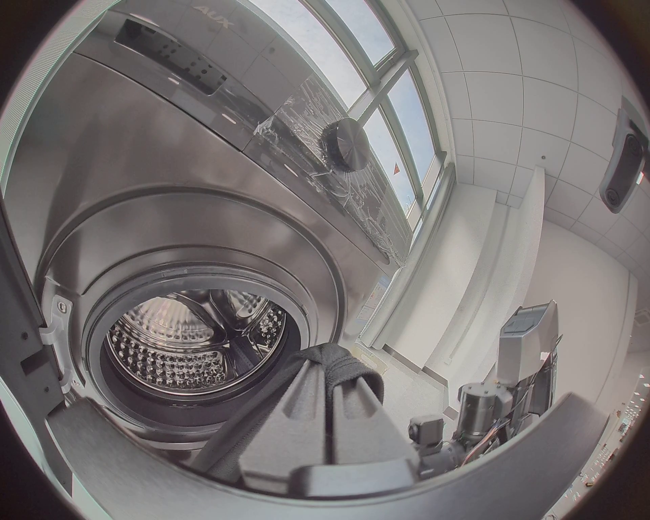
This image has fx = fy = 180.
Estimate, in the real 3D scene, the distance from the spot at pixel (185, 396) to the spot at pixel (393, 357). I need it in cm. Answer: 232.5 cm
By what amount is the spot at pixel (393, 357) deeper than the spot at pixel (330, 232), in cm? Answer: 176.5 cm
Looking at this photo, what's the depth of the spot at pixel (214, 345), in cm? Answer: 46.6 cm
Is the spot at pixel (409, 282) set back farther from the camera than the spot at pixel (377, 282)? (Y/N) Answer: Y
